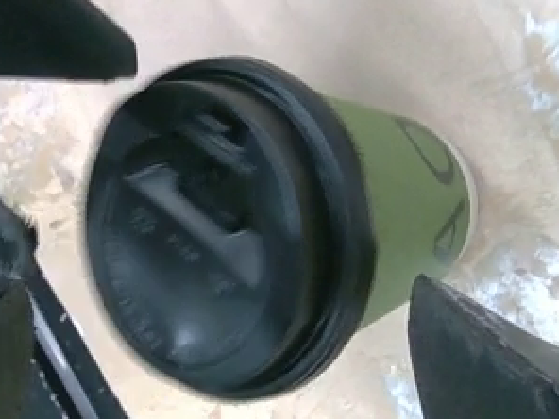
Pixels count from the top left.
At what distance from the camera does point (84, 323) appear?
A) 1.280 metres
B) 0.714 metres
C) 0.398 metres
C) 0.398 metres
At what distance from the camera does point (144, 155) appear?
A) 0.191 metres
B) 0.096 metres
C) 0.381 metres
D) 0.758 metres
A) 0.191 metres
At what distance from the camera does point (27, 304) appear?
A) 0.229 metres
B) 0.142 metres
B) 0.142 metres
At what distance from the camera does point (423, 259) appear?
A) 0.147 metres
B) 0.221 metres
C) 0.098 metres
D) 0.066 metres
B) 0.221 metres
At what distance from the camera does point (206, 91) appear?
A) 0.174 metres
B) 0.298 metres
A) 0.174 metres
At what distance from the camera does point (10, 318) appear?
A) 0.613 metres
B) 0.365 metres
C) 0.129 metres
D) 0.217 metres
C) 0.129 metres
